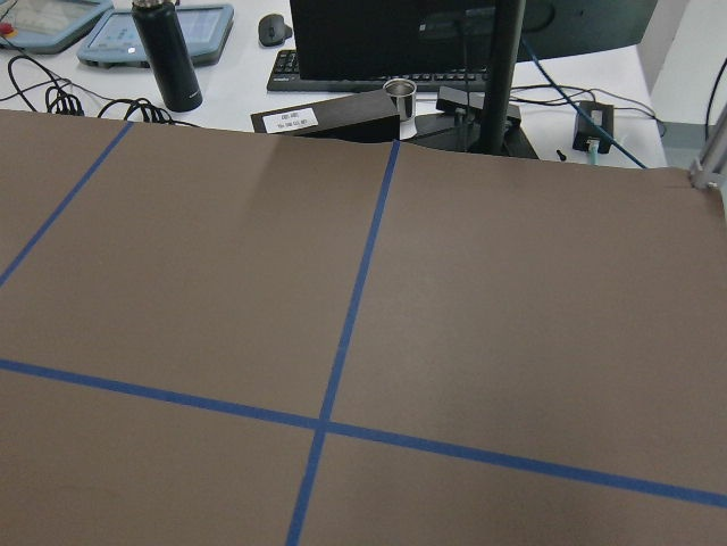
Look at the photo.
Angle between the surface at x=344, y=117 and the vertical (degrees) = 89
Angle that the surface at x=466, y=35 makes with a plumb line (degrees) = 2
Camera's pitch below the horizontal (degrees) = 51
